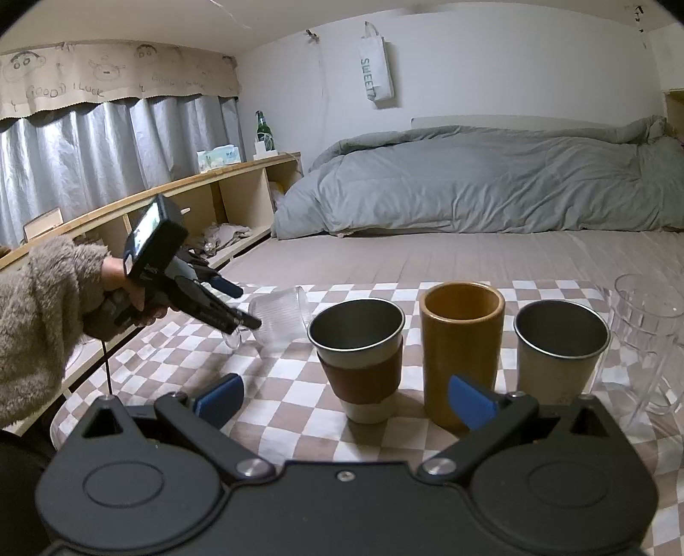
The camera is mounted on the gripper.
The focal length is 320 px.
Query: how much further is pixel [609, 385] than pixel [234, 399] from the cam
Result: 12.9 centimeters
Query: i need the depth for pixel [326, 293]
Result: 57.6 centimeters
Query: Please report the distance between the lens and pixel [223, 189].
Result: 128.6 centimeters
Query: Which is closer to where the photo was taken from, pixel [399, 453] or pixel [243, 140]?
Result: pixel [399, 453]
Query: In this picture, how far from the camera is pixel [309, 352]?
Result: 42.4 centimeters
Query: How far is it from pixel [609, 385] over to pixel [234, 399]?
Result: 35.3 centimeters
